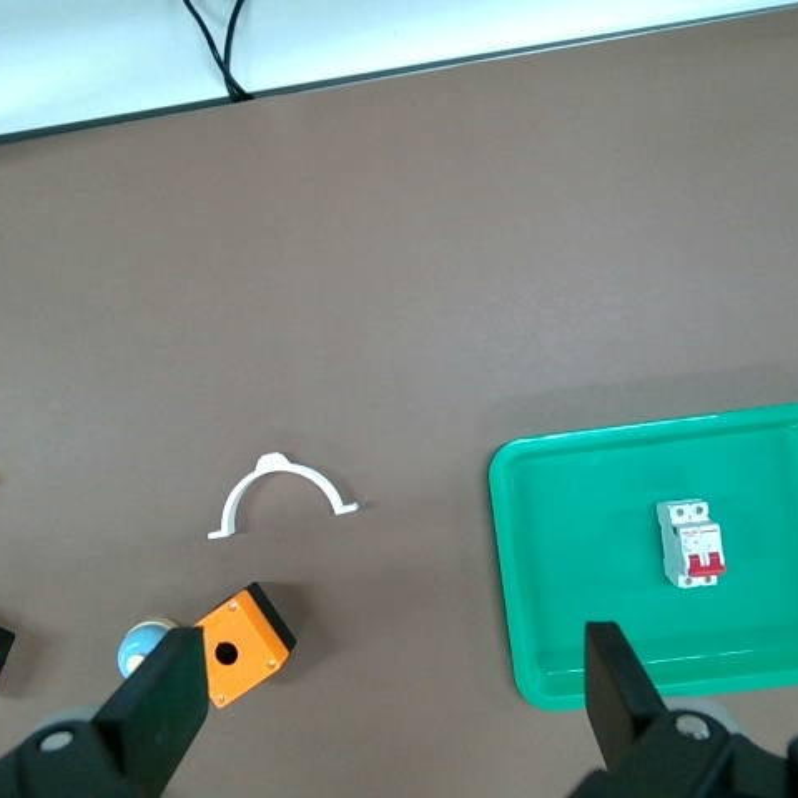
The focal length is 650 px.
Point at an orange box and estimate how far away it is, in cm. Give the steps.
Location: (243, 642)
Opposite edges: (213, 611), (261, 683)
Size in pixels = √((261 − 213)² + (683 − 611)²) = 87 px
True size ≈ 7.9 cm
Distance from the camera = focal length × true size ÷ size in pixels = 650 × 7.9 ÷ 87 = 59.0 cm
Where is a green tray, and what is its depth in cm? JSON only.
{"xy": [567, 501], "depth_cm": 63.9}
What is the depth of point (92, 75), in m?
0.665
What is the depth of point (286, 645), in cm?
62.2
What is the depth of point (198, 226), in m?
0.660
